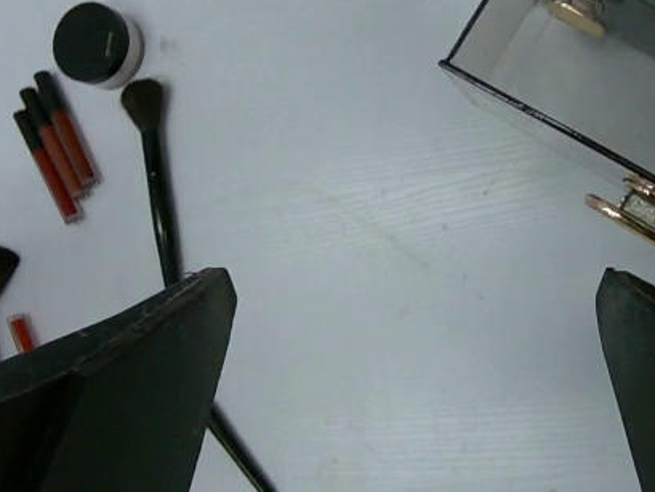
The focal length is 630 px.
Input: Determine the physical width of the round black-lidded jar. Report lengths in centimeters.
Output: 6.8
